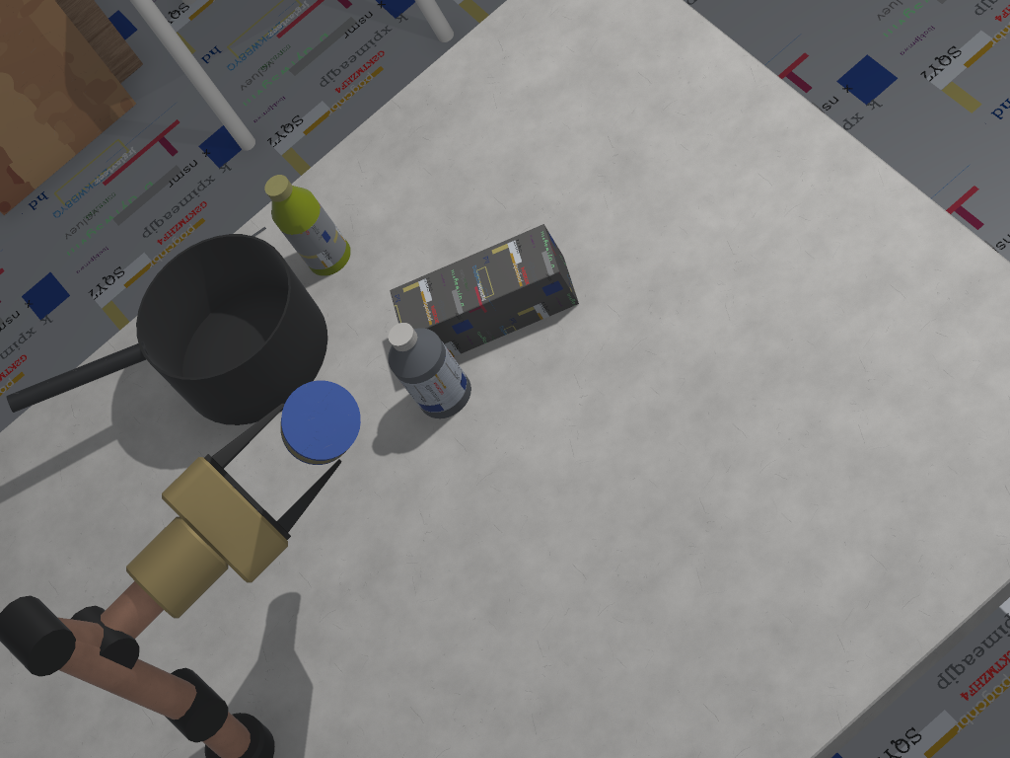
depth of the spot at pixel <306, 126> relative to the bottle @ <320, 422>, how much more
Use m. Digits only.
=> 1.80
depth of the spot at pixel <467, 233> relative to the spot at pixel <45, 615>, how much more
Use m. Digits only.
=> 0.60
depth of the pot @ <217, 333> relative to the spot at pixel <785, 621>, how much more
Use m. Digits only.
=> 0.46
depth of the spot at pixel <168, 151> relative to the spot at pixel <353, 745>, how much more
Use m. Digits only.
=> 1.57
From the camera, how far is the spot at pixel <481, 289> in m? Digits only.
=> 2.87
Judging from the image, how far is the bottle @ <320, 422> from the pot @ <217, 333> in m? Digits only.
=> 0.69
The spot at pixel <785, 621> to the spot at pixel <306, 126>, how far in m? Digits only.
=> 1.84
